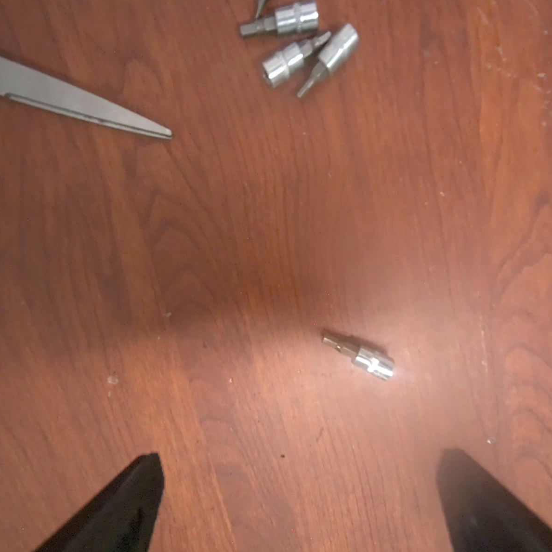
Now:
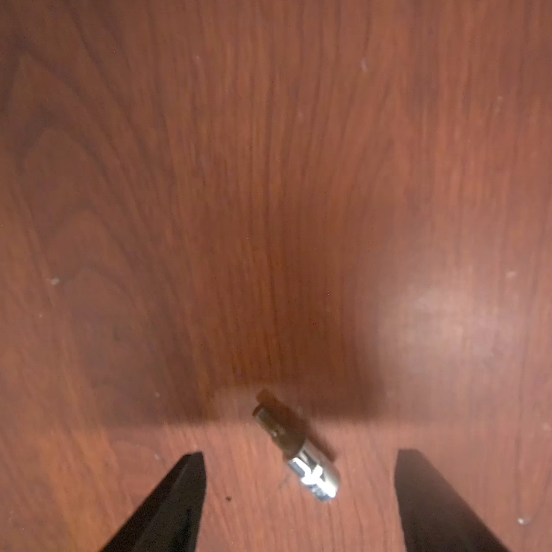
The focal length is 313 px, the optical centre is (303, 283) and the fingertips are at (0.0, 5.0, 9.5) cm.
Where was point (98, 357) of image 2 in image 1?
[193, 361]
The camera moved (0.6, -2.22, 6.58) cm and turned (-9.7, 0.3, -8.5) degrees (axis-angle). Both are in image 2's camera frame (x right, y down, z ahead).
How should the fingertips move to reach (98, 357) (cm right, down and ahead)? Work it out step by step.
Same point in image 1: (193, 361)
Lens distortion: small
Without the rotation = (193, 361) rotated by (9.7, -0.3, 8.5) degrees = (187, 290)
Disparity in x = 187 − 98 = 89 px
Pixels from centre = 187 − 303 = -116 px
Depth = (focal length × move right − pixels from centre × move ahead) / disparity = (313 × 0.6 − (-116) × 6.58) / 89 = (187.8 − (-763.28)) / 89 = 951.08 / 89 = 10.7 cm
Right of the camera ≈ -7.0 cm
Down from the camera ≈ 2.3 cm
Offset = (right, down, depth) − fingertips = (-7.0, 2.3, 10.7) − (0.0, 5.0, 9.5) = (-7.0, -2.7, 1.2) cm
Between the fingers? no
